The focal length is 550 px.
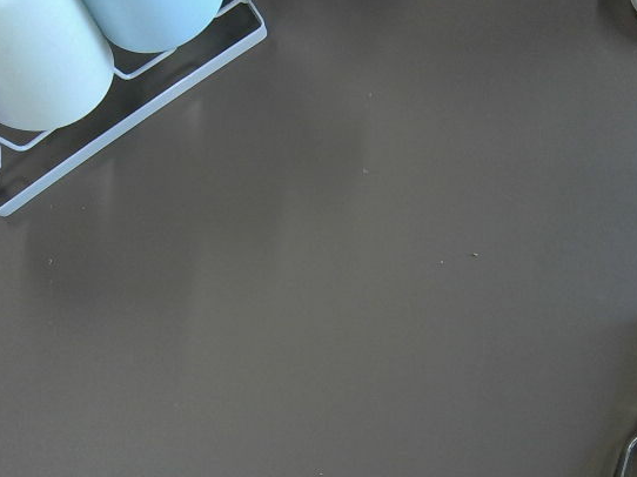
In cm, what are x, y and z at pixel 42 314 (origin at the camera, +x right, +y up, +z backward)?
(-18.6, -5.1, -36.6)

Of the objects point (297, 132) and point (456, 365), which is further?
point (297, 132)

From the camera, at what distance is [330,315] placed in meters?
0.354

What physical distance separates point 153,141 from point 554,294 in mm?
282

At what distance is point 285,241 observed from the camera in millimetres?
361

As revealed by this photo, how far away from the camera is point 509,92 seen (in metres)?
0.361

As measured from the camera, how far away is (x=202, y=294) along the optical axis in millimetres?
360

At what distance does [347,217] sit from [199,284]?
10.8 cm

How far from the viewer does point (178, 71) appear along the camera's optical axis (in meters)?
0.374

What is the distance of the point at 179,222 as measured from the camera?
36.7 cm

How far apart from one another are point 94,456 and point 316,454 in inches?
5.76

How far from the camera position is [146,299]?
36.3 cm

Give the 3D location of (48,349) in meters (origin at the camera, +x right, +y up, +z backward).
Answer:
(-0.181, -0.075, -0.363)

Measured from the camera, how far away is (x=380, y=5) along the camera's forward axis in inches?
14.69

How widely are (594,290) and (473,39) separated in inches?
7.12

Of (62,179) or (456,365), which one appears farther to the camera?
(62,179)

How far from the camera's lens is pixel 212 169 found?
369 mm

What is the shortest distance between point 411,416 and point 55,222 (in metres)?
0.270

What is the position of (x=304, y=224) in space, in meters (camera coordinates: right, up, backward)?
(-0.009, 0.009, -0.361)

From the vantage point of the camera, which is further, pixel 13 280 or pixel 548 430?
pixel 13 280

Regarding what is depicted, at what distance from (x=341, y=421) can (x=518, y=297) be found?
0.138 metres
